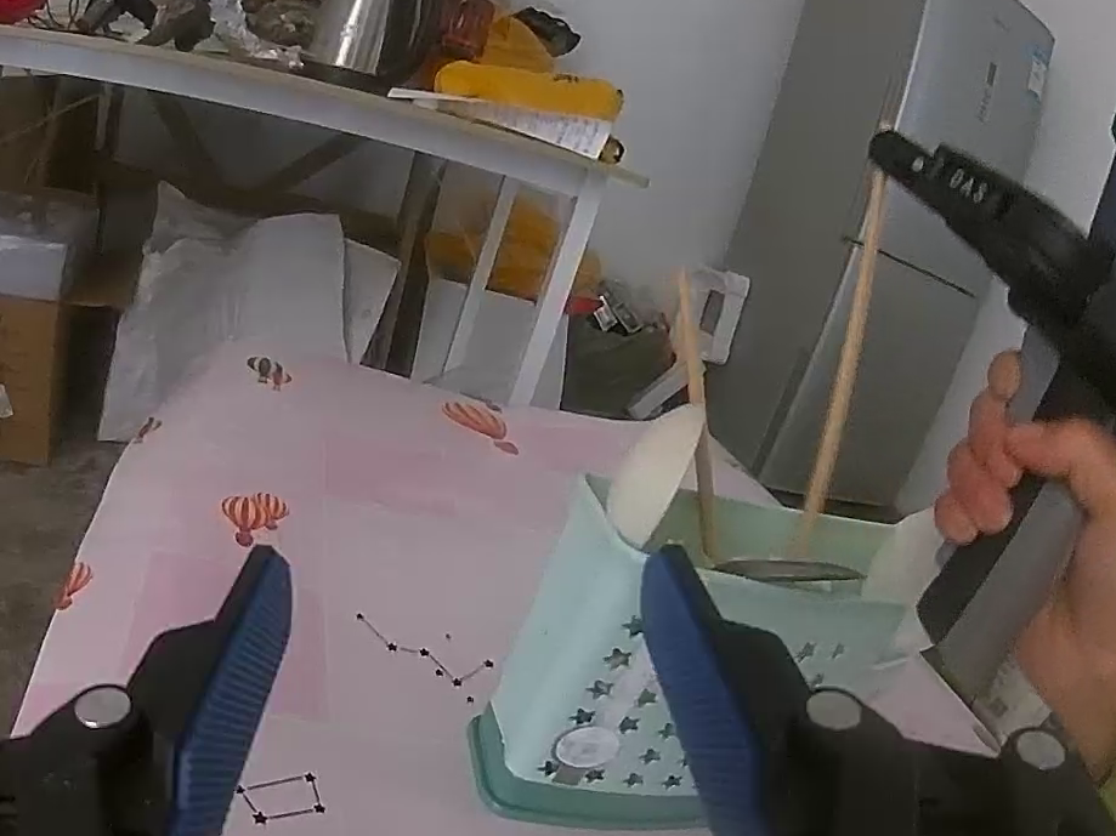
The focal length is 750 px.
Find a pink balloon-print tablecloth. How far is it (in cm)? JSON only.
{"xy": [262, 488], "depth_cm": 43.7}
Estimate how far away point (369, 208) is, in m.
1.90
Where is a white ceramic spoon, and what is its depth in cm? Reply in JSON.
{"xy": [657, 472], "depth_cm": 22.8}
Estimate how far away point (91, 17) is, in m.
1.05
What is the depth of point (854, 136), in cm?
166.0
